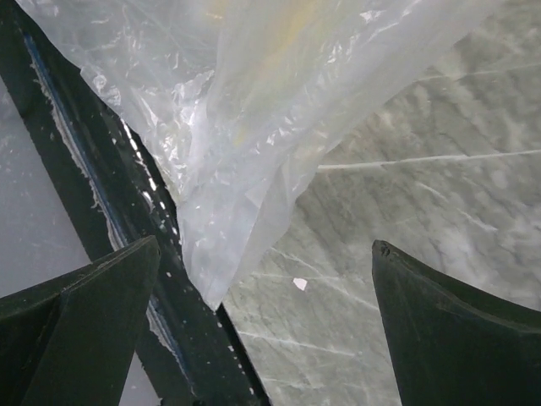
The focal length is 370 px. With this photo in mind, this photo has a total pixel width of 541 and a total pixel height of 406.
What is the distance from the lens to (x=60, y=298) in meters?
0.085

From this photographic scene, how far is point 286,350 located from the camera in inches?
10.52

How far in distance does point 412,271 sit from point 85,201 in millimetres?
306

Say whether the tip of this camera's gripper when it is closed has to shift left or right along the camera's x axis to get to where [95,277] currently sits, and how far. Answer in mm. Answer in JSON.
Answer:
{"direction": "left", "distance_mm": 44}

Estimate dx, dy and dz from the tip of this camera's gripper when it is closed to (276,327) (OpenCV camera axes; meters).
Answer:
(0.008, 0.073, 0.118)

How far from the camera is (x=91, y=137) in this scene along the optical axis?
0.311 m

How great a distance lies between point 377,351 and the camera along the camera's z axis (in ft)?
0.765

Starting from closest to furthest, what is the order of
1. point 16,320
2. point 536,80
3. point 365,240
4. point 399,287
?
point 16,320 < point 399,287 < point 536,80 < point 365,240

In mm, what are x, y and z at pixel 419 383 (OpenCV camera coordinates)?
(40, 48, 97)

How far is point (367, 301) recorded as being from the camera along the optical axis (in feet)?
0.750

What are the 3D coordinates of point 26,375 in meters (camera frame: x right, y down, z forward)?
(-0.048, 0.034, 0.073)

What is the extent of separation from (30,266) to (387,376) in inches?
15.12

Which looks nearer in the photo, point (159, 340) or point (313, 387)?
point (313, 387)

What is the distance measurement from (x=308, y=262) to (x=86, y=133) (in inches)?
8.60

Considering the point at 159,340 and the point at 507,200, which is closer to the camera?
the point at 507,200

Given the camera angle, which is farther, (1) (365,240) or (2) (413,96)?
(1) (365,240)

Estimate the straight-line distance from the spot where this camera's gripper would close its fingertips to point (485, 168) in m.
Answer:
0.121

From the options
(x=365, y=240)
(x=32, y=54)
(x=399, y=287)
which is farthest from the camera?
(x=32, y=54)

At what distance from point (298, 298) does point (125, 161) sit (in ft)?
0.576

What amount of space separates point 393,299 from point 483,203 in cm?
10.1

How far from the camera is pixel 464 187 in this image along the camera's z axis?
0.617ft

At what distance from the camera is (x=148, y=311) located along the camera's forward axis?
0.322 m

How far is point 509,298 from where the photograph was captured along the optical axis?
19.0cm

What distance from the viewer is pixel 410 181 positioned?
7.87 inches

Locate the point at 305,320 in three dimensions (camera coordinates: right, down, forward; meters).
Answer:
(0.024, 0.082, 0.254)

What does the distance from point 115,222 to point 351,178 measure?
0.212 m

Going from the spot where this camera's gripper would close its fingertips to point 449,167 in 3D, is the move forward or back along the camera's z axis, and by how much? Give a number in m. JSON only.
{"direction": "forward", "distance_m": 0.040}
